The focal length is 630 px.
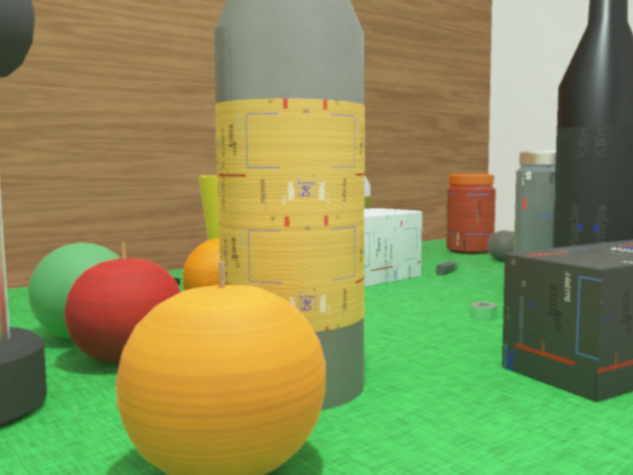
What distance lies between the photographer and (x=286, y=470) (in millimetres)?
251

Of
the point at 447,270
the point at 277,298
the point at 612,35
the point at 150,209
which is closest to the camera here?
the point at 277,298

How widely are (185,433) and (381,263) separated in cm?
43.8

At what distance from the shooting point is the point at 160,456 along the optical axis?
0.220 metres

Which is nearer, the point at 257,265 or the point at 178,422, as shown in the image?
the point at 178,422

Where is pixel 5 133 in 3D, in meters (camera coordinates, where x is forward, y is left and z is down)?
(0.765, 0.363, -0.122)

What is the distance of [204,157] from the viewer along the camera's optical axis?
918mm

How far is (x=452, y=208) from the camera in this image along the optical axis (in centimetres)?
84.0

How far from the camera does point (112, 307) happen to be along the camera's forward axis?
1.192 feet

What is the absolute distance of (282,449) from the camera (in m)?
0.226

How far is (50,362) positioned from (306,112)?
9.14 inches

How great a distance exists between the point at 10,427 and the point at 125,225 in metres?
0.578

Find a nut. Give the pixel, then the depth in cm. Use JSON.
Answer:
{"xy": [484, 311], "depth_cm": 48.2}

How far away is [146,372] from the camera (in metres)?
0.218

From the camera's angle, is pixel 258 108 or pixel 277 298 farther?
pixel 258 108

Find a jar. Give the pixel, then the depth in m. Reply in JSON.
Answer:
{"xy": [470, 213], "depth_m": 0.825}

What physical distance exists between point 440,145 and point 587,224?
0.726m

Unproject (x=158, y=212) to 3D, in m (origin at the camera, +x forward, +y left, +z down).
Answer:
(0.885, 0.216, -0.035)

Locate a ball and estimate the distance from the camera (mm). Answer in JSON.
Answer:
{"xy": [500, 244], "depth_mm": 748}

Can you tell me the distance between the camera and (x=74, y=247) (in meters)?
0.434
